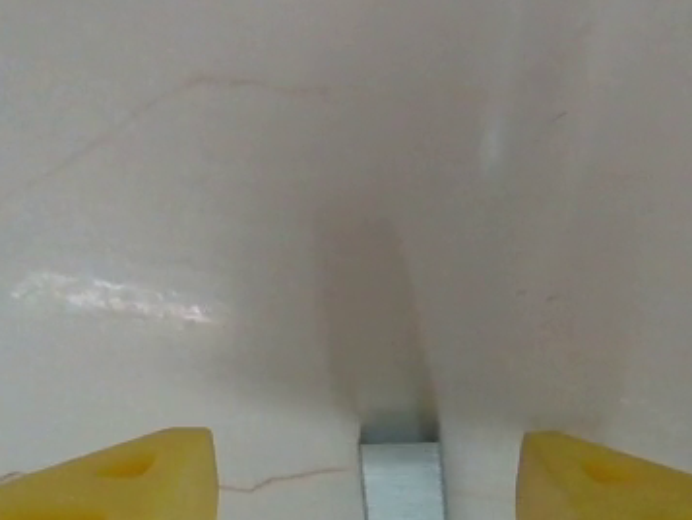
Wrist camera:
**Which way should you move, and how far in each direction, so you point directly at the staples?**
right: 0.006 m, down: 0.028 m

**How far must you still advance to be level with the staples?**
0.017 m

